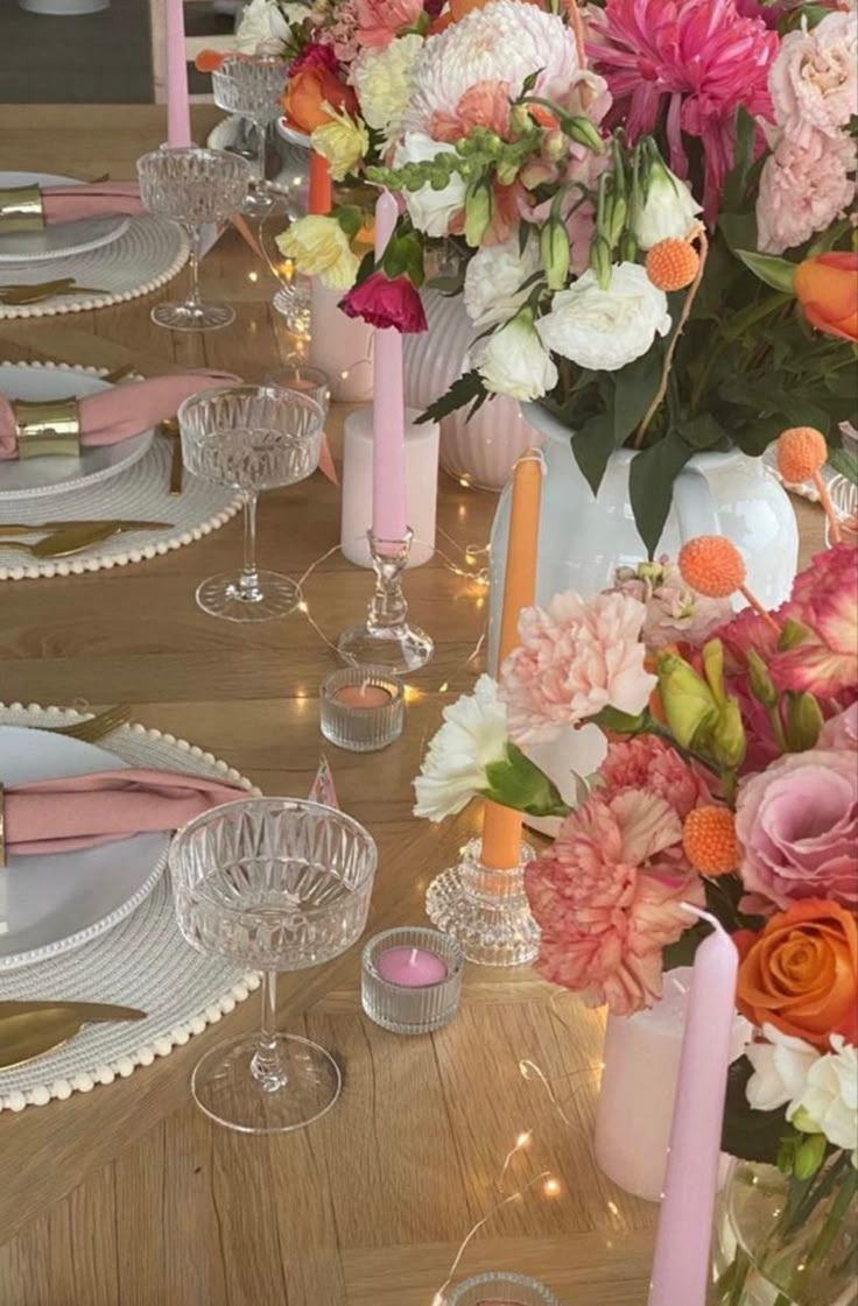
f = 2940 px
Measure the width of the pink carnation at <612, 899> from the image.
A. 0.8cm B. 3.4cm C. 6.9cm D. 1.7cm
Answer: C.
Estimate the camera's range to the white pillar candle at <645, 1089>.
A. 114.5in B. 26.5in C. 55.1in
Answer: C.
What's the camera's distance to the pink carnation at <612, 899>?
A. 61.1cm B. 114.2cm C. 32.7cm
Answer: B.
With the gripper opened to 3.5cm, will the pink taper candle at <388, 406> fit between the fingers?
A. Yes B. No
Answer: A.
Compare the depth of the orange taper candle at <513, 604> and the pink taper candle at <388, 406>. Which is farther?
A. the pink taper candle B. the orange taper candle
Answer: A.
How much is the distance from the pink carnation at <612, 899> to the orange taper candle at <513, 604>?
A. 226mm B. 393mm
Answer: B.
